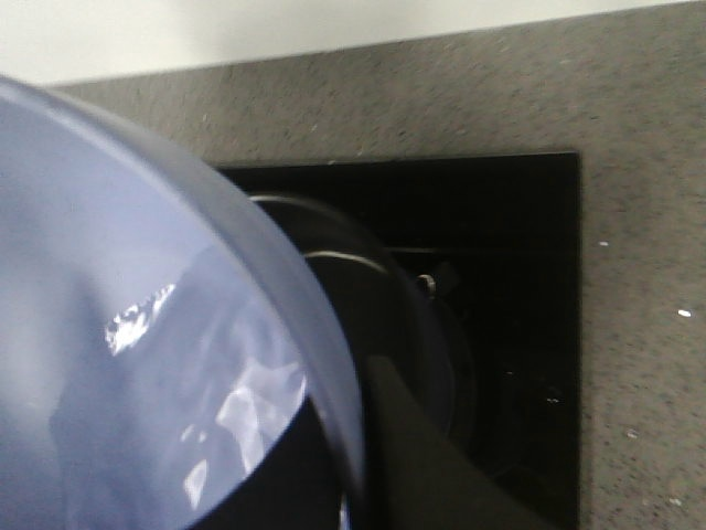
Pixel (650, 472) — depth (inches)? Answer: It's roughly 12.1 in from the lens.
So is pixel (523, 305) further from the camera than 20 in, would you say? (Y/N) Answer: N
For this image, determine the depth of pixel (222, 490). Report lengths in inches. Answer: 5.3 in, roughly.
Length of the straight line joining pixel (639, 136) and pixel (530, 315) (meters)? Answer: roughly 0.137 m
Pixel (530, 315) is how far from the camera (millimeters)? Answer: That's 347 mm.
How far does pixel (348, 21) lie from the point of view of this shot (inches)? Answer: Roughly 16.4 in.
